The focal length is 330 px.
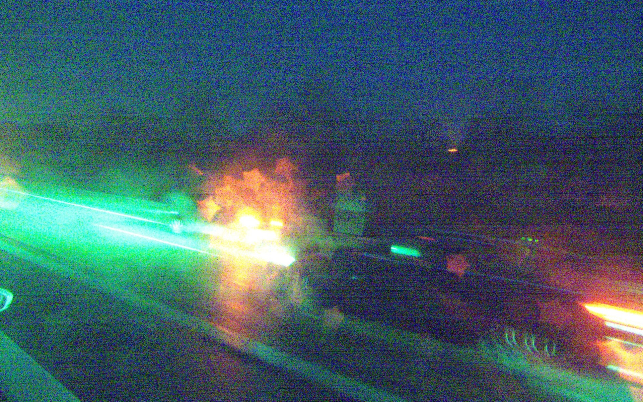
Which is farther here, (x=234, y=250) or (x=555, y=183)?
(x=555, y=183)

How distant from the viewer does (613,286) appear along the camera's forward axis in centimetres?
328

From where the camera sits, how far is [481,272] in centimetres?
406

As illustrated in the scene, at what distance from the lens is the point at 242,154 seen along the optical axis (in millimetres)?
28735

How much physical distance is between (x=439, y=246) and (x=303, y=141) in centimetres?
2090

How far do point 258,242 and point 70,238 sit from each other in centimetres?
476

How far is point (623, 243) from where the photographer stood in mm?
17551

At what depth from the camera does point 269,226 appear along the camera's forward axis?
10.3 metres

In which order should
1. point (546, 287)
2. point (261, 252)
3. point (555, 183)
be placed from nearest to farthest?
1. point (546, 287)
2. point (261, 252)
3. point (555, 183)

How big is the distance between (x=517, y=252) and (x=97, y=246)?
26.9 feet

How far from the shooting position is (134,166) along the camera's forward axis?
3245cm

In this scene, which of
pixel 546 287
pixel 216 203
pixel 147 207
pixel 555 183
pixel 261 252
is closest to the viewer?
pixel 546 287

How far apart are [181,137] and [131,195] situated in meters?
8.08

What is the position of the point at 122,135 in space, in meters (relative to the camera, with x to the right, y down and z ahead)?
(-25.48, -9.18, 42.06)

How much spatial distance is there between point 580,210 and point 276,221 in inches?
640

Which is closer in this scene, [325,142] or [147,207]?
[325,142]

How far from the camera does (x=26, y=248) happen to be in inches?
244

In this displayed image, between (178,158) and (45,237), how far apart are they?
22.3 m

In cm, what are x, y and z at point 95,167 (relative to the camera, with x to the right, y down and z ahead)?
(-2388, -426, 3470)

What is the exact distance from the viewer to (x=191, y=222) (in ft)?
38.8

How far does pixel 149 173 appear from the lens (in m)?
34.5

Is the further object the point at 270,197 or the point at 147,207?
the point at 270,197

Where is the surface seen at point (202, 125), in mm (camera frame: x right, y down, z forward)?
(-10416, -7049, 28506)
